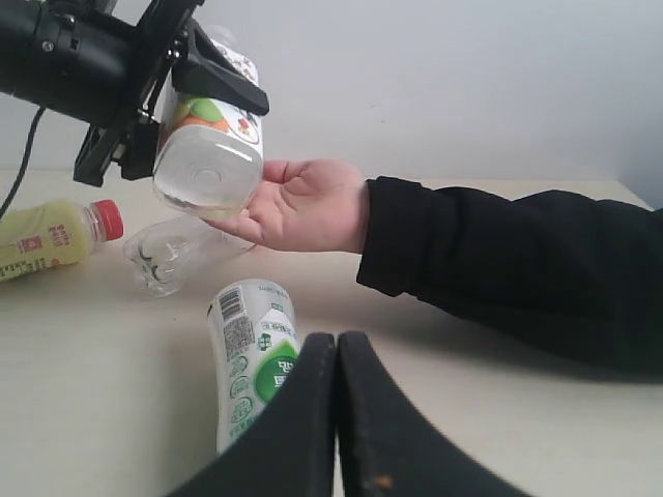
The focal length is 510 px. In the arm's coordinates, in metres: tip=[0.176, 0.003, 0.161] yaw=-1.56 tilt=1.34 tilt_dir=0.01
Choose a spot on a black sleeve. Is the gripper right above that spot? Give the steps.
Black sleeve: at (497, 259)
Where the gripper would land: below the image
Gap right in the image ~ 0.114 m
Gap up in the image ~ 0.187 m
Image right, in the arm's axes = (cos(yaw), sin(yaw)) = (cos(-1.56), sin(-1.56)) = (0.011, -1.000)
Image up, in the arm's axes = (-sin(yaw), cos(yaw)) = (1.000, 0.011)
Move = gap right * image right + gap up * image up = 0.114 * (0.011, -1.000) + 0.187 * (1.000, 0.011) = (0.188, -0.112) m
New position = tip + move = (0.176, 0.003) + (0.188, -0.112) = (0.364, -0.109) m
Distance to move = sqrt(0.188**2 + (-0.112)**2) = 0.219 m
Lined up (within 0.02 m)? 0.219 >= 0.02, so no
